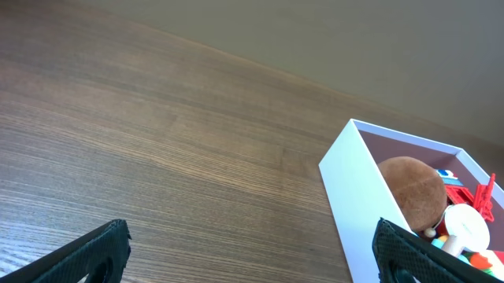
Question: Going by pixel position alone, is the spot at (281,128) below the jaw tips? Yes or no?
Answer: No.

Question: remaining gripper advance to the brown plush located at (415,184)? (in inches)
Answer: 6.4 in.

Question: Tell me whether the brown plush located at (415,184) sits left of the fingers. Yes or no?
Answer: No.

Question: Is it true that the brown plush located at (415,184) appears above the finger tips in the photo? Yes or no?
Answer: Yes.

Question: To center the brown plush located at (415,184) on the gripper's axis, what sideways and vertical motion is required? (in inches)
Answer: Right by 7.2 in and down by 3.7 in.

